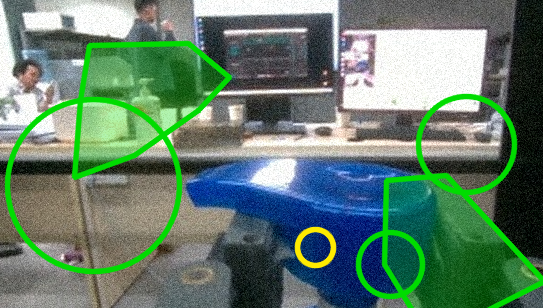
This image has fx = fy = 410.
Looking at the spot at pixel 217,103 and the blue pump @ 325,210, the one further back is the spot at pixel 217,103.
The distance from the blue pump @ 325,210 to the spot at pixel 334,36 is six feet.
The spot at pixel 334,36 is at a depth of six feet.
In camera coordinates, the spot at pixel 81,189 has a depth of five feet.
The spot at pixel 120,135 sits six feet from the camera.
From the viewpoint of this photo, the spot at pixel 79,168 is four feet away.
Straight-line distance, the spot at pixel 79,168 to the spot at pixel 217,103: three feet.
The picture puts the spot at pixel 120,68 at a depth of seventeen feet.
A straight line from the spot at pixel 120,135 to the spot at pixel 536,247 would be five feet long.
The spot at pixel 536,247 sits four feet from the camera.
